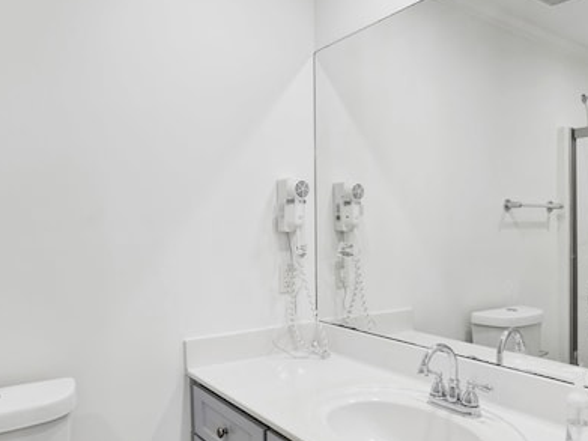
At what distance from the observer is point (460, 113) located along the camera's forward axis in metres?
1.59

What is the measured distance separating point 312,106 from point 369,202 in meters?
0.47

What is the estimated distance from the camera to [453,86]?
161cm

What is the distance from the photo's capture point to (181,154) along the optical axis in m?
1.72

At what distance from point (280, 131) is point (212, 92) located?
302 millimetres

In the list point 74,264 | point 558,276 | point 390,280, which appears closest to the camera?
point 558,276

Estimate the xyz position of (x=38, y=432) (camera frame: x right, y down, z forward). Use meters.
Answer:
(-0.66, 0.55, 1.28)

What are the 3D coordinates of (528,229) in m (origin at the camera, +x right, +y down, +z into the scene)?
(0.65, 0.03, 1.37)

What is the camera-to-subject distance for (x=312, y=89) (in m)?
2.03

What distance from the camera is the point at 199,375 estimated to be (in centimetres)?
165

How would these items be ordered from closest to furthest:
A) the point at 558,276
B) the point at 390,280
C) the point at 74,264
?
the point at 558,276 < the point at 74,264 < the point at 390,280

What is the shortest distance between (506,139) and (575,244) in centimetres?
36

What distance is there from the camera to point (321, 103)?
6.62 ft

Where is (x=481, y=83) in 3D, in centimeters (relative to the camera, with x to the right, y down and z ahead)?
(57, -41, 152)

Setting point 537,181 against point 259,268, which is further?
point 259,268

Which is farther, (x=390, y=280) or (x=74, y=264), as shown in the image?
(x=390, y=280)

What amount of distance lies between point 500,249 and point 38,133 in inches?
54.7

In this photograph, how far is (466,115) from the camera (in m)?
1.57

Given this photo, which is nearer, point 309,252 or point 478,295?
point 478,295

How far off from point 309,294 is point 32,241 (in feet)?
3.31

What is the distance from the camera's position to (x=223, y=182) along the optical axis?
180 centimetres

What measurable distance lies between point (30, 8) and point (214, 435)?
141 cm

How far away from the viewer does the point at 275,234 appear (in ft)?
6.28
